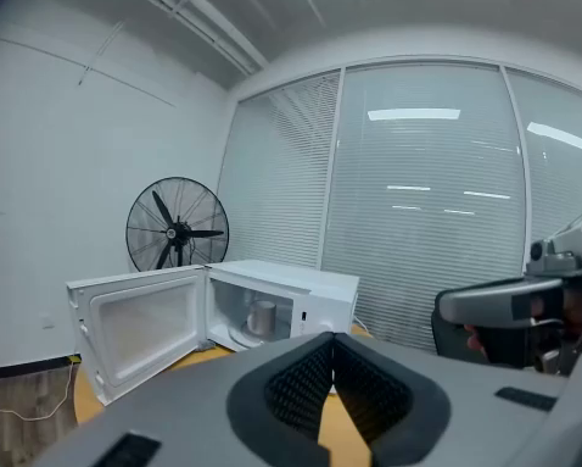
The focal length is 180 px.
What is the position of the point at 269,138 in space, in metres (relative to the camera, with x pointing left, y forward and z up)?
(0.184, 1.378, 0.738)

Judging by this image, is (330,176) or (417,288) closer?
(417,288)

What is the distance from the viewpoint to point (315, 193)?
110.5 cm

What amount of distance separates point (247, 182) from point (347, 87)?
39.70 inches

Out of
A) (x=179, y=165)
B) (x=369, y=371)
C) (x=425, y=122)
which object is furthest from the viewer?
(x=179, y=165)

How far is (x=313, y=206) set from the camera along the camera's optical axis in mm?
1105

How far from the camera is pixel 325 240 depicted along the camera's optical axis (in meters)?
1.03

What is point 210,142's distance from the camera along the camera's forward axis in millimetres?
1722

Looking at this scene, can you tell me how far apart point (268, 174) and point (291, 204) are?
324mm

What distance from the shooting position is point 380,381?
5.4 cm

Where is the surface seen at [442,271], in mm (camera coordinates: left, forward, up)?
(-714, 676, -177)

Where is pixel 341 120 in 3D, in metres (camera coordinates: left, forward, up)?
(-0.294, 1.048, 0.732)

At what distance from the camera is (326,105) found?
112.9cm

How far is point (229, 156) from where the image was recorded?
1.63 metres

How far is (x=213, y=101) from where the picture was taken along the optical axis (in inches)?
66.92

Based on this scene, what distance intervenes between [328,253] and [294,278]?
0.55m

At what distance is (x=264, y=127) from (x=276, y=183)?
0.55 m

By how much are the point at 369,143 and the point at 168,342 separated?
4.019ft

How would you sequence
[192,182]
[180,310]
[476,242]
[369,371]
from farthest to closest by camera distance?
[192,182]
[476,242]
[180,310]
[369,371]

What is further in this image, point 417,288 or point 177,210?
point 177,210

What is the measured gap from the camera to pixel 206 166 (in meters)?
1.71

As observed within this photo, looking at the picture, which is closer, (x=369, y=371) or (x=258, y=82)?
(x=369, y=371)

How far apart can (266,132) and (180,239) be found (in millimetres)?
1032
